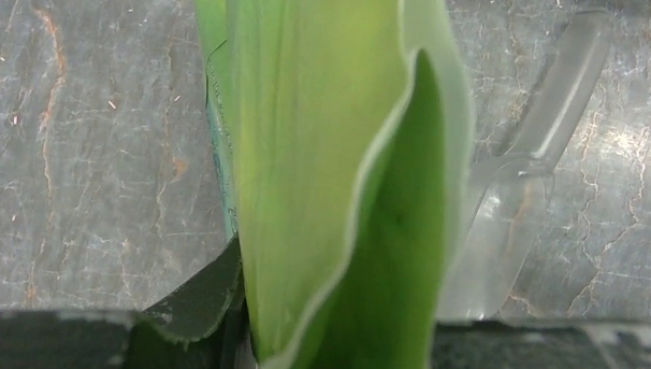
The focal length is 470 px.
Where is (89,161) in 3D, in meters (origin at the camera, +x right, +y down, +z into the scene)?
(-0.212, -0.020, 0.399)

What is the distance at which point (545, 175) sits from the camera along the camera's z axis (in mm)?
330

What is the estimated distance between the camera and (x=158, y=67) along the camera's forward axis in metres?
0.394

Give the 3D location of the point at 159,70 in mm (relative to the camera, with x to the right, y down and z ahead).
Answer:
(-146, -100, 393)

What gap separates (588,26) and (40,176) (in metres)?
0.457

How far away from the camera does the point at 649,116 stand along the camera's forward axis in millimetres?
322

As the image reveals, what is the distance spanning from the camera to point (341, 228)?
0.084 meters

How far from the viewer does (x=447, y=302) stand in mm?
337

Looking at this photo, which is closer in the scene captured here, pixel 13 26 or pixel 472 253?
pixel 472 253

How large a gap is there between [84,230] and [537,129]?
0.371 m

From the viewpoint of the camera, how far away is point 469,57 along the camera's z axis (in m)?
0.346

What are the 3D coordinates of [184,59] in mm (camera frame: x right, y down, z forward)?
(-122, -108, 390)

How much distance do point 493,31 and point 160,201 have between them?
293 mm

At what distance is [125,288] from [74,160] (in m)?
0.126

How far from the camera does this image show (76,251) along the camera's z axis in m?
0.395

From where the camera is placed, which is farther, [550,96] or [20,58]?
[20,58]

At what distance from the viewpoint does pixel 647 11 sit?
0.327 metres

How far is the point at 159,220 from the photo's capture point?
0.382 meters

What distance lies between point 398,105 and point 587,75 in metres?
0.282

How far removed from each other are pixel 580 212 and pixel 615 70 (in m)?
0.100

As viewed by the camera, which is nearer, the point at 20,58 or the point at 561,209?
the point at 561,209
